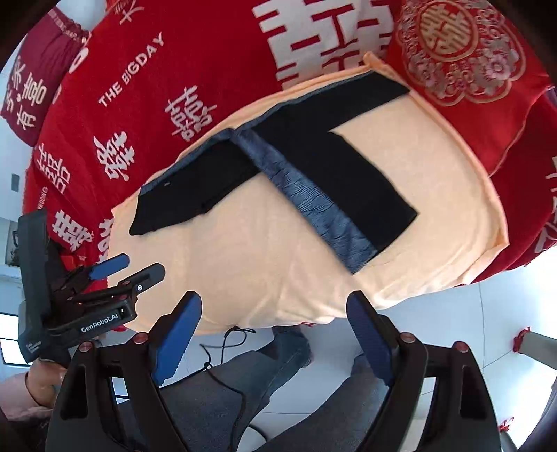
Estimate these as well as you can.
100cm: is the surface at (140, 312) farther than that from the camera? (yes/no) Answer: no
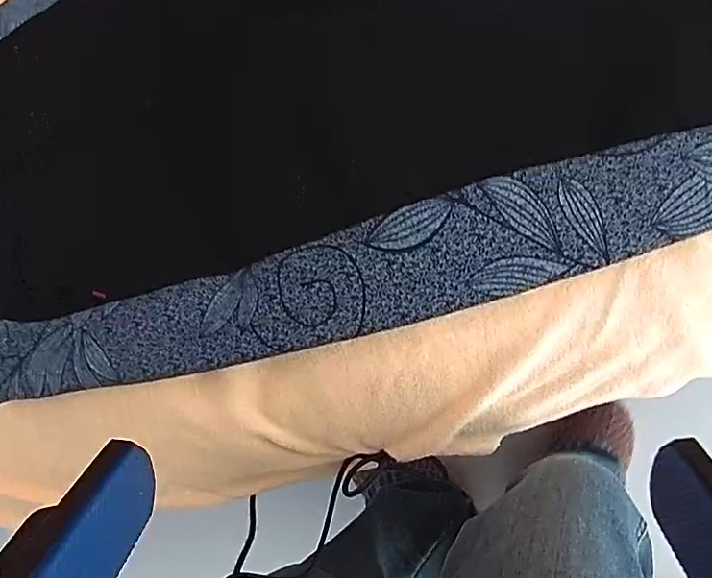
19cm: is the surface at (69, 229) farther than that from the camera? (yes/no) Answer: yes
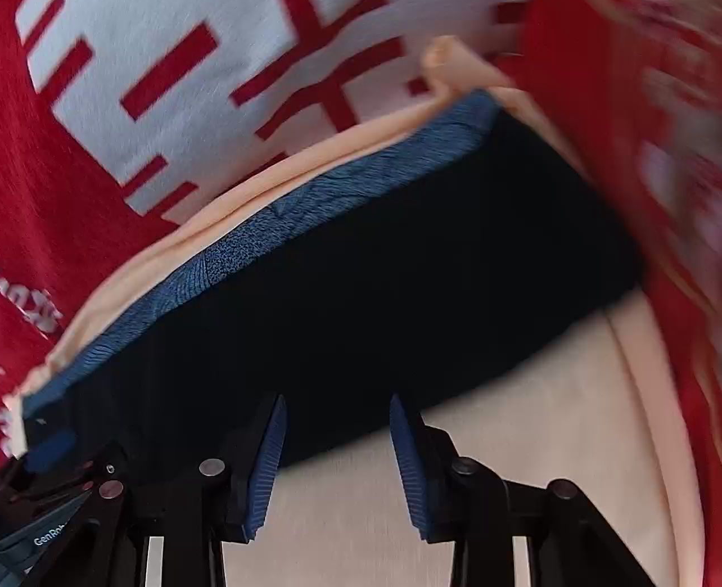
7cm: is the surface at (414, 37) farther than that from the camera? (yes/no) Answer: yes
